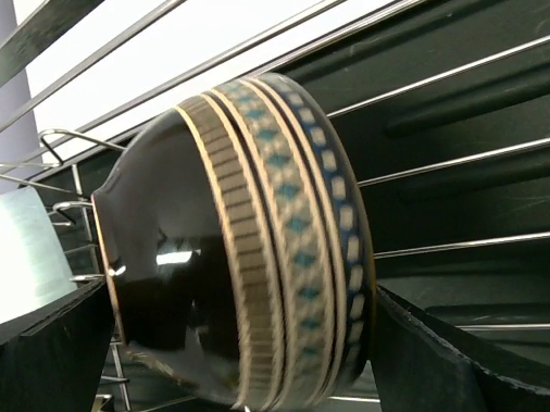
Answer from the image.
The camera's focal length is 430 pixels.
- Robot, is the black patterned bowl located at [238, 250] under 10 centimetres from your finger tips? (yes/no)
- yes
